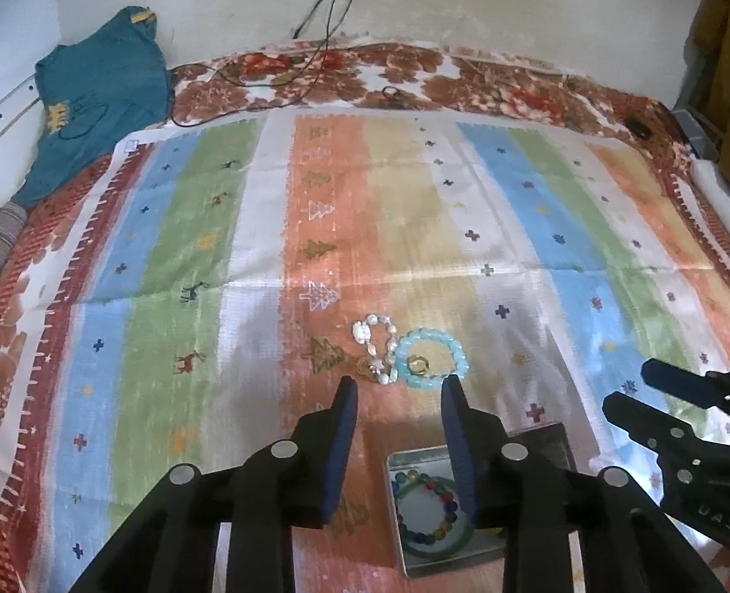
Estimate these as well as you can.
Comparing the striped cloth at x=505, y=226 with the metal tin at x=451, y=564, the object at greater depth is the striped cloth.
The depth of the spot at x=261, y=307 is 345 mm.
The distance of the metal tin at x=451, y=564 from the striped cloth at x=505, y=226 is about 402 mm.
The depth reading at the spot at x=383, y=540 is 221 mm.
